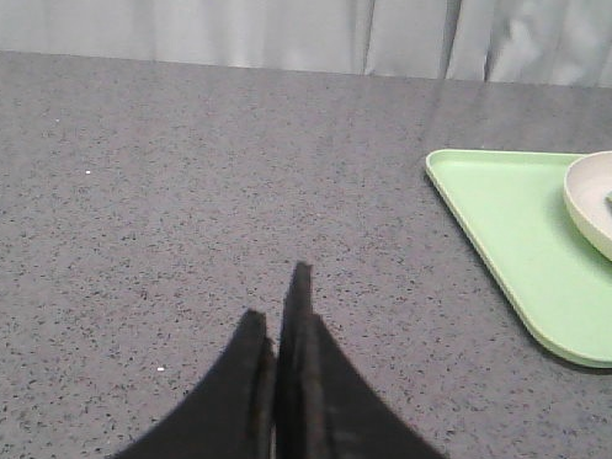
distance camera the spot at pixel <594, 144>
Report lengths in mm.

about 660 millimetres

Pick the nearer of the spot at pixel <70, 403> and the spot at pixel <318, 195>.

the spot at pixel <70, 403>

What is the depth value of the spot at pixel <418, 378>? Report lengths in mm.

about 340 millimetres

How do the spot at pixel <35, 76> and the spot at pixel <296, 176> compare, which is closer to the camera?

the spot at pixel <296, 176>

